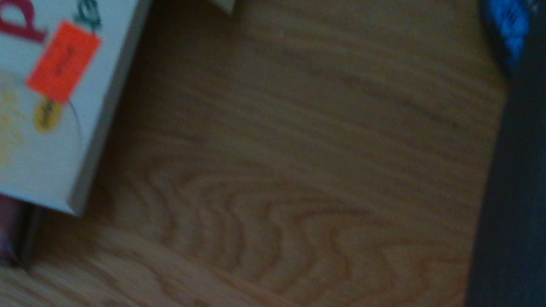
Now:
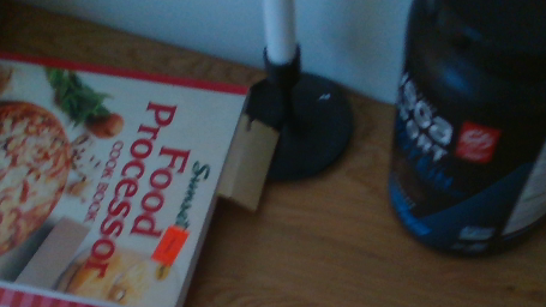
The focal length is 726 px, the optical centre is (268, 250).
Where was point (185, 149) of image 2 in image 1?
out of view
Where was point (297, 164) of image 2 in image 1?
out of view
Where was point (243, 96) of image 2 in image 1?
out of view
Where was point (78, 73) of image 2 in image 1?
out of view
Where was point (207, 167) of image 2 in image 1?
out of view
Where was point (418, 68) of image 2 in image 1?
out of view
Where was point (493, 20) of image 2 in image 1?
out of view
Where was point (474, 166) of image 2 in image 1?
out of view
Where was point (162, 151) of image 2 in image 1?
out of view
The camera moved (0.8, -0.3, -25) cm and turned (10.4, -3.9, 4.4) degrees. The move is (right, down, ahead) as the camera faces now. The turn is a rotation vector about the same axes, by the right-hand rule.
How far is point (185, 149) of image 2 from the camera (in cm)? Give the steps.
In image 1: out of view, so can't triangulate
Estimated depth ≈ 58.5 cm
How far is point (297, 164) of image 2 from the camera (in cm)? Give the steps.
In image 1: out of view, so can't triangulate
Estimated depth ≈ 59.7 cm
